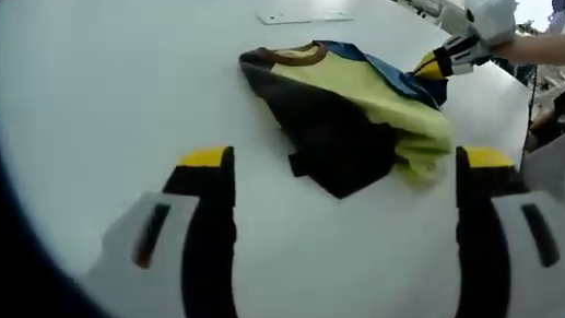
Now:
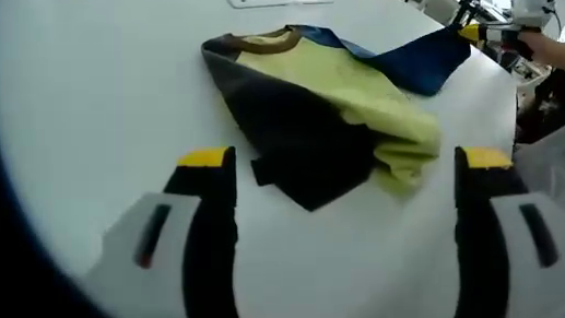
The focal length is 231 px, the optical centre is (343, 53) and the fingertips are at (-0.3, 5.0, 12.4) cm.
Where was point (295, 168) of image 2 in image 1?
[327, 162]
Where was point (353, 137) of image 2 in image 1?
[377, 134]
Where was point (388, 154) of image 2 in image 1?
[408, 150]
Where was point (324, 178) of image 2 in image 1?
[352, 171]
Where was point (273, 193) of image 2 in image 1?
[307, 184]
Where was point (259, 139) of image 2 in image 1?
[295, 136]
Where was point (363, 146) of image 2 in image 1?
[386, 143]
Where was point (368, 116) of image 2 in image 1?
[390, 116]
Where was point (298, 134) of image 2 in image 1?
[330, 132]
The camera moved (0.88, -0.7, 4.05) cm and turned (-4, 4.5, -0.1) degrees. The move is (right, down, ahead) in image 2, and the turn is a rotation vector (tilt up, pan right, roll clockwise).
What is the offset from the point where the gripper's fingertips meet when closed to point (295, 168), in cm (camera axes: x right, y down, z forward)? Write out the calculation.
In image 1: (327, 162)
Lens distortion: too large to triangulate
Depth ≈ 19.6 cm
Right of the camera ≈ -4.5 cm
Down from the camera ≈ 11.0 cm
From the fingertips = (right, down, depth) − fingertips = (-4.5, 11.0, 19.6) − (-0.3, 5.0, 12.4) = (-4.2, 6.0, 7.2) cm
Between the fingers? no
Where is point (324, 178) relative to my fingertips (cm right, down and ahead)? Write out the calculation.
In image 1: (352, 171)
Lens distortion: large, but it has little effect on this depth
Corrected for the turn = (352, 171) rotated by (4, -4.5, 0.1) degrees = (334, 151)
Disparity in y = 151 − 178 = -27 px
Pixels from centre = 151 − 53 = 98 px
Depth = (focal length × move down − pixels from centre × move ahead) / disparity = (231 × (-0.7) − 98 × 4.05) / (-27) = (-161.7 − 396.9) / (-27) = -558.6 / (-27) = 20.7 cm
Right of the camera ≈ -1.8 cm
Down from the camera ≈ 12.6 cm
From the fingertips = (right, down, depth) − fingertips = (-1.8, 12.6, 20.7) − (-0.3, 5.0, 12.4) = (-1.5, 7.6, 8.3) cm
Between the fingers? no
